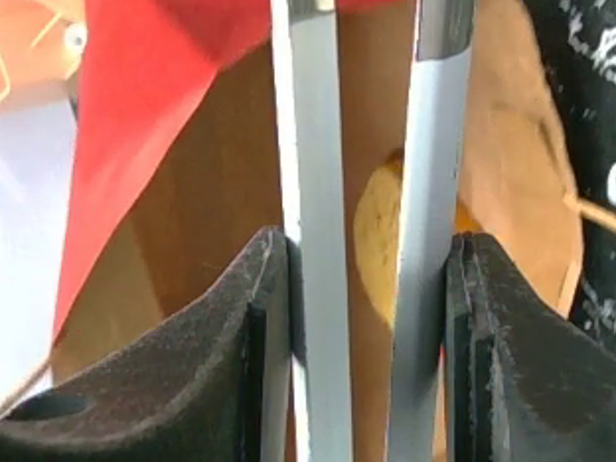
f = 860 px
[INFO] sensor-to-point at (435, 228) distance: 132mm
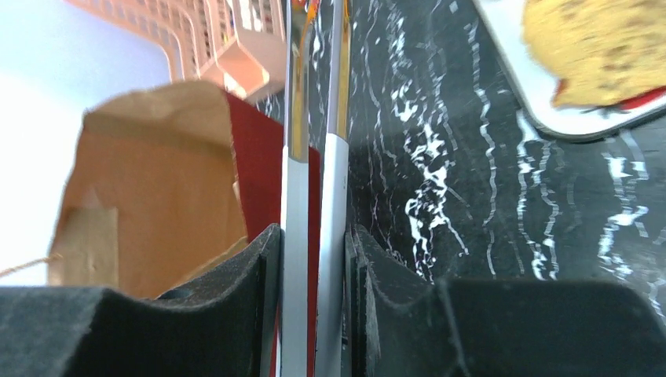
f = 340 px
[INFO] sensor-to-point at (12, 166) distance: 624mm
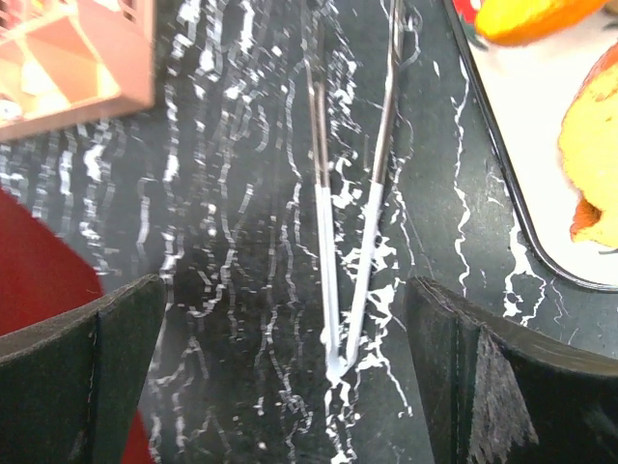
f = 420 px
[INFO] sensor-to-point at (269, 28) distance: 374mm
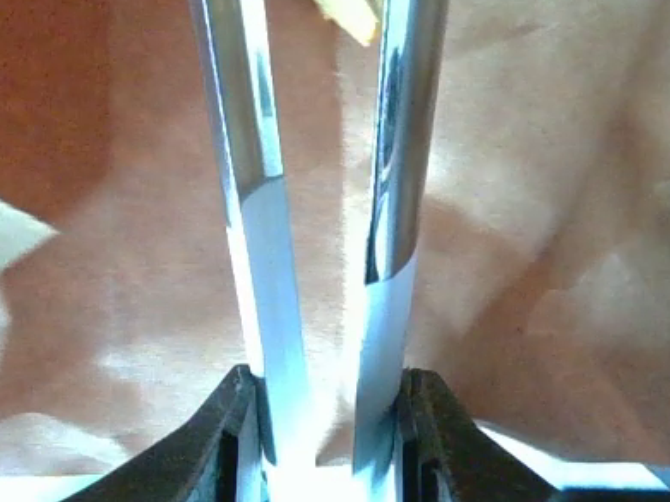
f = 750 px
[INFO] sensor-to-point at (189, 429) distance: 108mm
